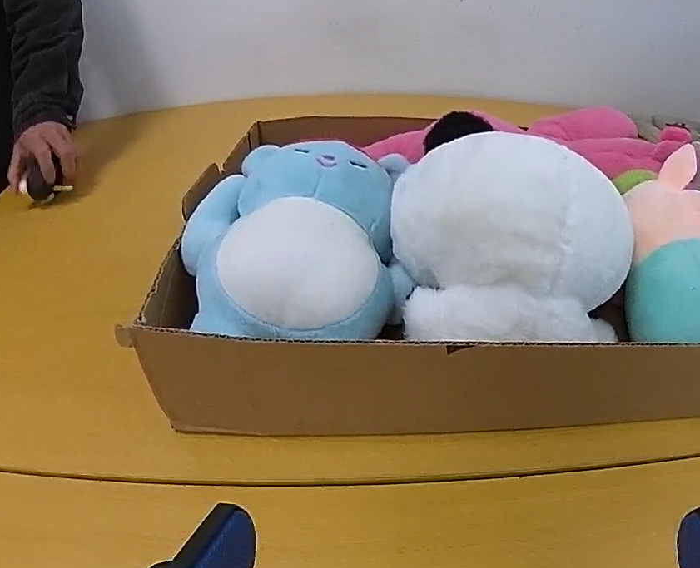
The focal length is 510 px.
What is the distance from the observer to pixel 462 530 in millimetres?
270

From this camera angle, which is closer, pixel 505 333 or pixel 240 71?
pixel 505 333

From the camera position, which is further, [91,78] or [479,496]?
[91,78]

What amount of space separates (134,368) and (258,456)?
14.0cm

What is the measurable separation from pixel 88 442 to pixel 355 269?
230 mm

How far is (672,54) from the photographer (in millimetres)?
808

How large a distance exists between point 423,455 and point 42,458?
0.921 ft

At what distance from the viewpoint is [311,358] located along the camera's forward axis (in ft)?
0.898

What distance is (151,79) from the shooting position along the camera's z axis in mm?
918

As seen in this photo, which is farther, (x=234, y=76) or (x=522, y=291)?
(x=234, y=76)

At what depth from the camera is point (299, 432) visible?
321mm

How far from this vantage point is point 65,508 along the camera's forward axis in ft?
0.941

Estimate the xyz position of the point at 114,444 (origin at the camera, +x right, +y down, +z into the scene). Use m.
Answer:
(-0.173, 0.105, 0.328)

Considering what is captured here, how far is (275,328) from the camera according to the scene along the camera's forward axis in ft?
0.991

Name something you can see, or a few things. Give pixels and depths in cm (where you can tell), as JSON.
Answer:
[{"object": "big white plush", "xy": [508, 235], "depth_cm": 28.5}, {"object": "cardboard box", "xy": [458, 385], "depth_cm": 28.6}, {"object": "table", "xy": [58, 368], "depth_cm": 38.9}, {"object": "blue plush", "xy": [300, 252]}, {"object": "pink-and-teal plush", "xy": [691, 269], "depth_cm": 28.5}]

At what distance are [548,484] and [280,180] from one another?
0.262 metres

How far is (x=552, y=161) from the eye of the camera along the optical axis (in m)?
0.290

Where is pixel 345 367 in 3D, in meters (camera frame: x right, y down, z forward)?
(-0.003, 0.045, 0.277)
